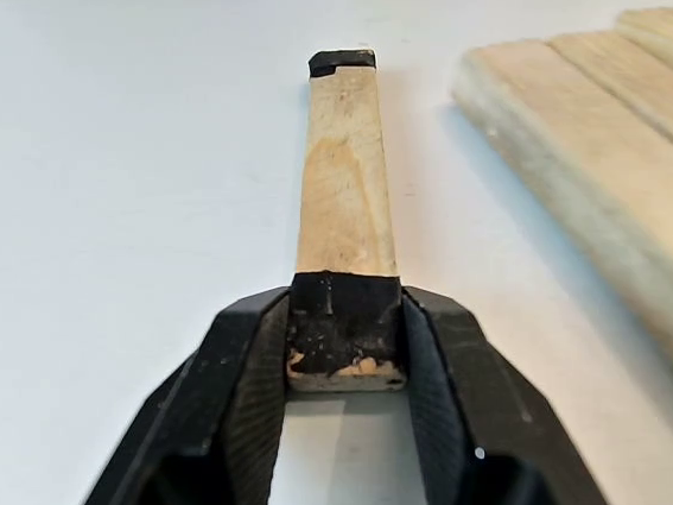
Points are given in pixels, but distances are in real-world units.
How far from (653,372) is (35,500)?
13.7 cm

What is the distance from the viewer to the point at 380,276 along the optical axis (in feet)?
0.304

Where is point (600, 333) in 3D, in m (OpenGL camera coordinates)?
(0.066, -0.020, -0.089)

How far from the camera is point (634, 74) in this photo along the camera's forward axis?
128 mm

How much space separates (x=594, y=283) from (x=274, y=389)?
0.300 feet

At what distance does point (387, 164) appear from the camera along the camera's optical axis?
0.433 ft

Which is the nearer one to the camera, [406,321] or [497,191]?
[406,321]

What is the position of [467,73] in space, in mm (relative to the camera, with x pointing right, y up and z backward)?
(50, 68, -141)

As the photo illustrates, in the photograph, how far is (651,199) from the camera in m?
0.090

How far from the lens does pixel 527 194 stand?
0.121 m

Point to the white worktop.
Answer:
(96,139)

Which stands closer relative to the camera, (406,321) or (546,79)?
(406,321)

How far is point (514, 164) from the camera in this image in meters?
0.123

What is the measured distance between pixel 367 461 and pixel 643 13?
0.664 feet

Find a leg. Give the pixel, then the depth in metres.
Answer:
(342,200), 0.109 metres

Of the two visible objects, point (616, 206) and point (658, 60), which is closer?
point (616, 206)

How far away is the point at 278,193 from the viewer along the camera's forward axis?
0.123 m

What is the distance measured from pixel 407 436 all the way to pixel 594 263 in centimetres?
7.3

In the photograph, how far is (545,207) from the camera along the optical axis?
11.6cm
